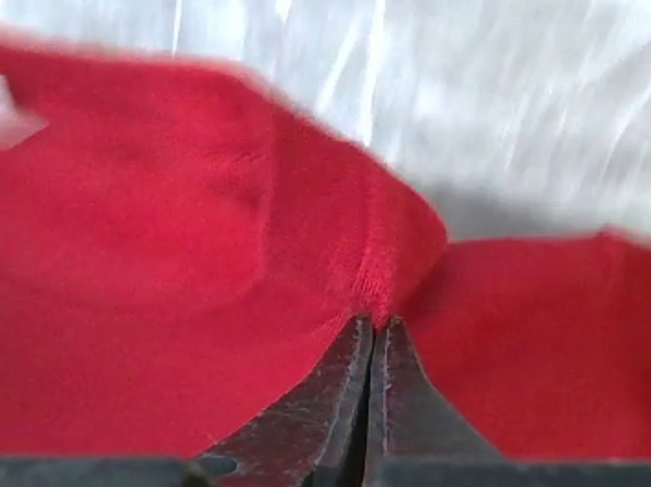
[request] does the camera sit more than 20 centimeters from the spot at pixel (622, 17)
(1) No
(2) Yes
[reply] (2) Yes
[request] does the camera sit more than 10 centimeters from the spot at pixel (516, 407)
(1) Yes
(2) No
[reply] (1) Yes
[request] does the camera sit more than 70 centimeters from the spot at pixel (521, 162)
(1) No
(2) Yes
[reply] (1) No
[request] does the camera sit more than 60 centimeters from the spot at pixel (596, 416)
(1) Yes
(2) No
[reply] (2) No
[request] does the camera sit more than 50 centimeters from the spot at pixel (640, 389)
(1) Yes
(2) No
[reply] (2) No
